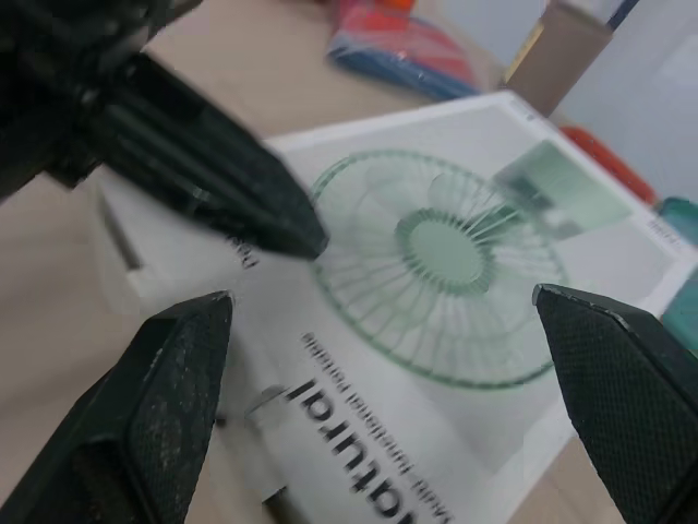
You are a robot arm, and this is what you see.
Between pixel (x=569, y=318) and pixel (x=370, y=393), which is at greater depth? Answer: pixel (x=370, y=393)
Is pixel (x=38, y=24) nearer the camera than pixel (x=417, y=120), or is it the reverse? Answer: pixel (x=38, y=24)
From the camera, how far is pixel (x=393, y=152)? Answer: 18.9 cm
Looking at this photo, what's the depth of pixel (x=436, y=38)? Answer: 47.0 cm
